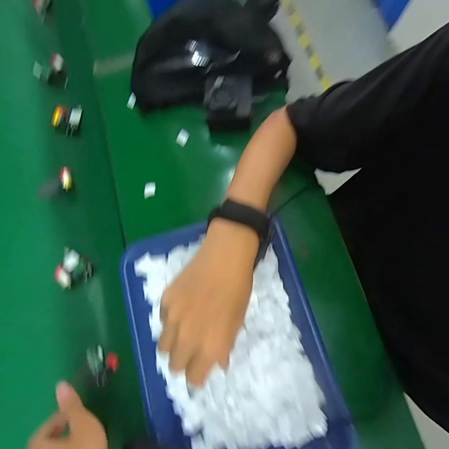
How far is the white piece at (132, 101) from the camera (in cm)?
42.3
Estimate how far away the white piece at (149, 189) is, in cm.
39.2
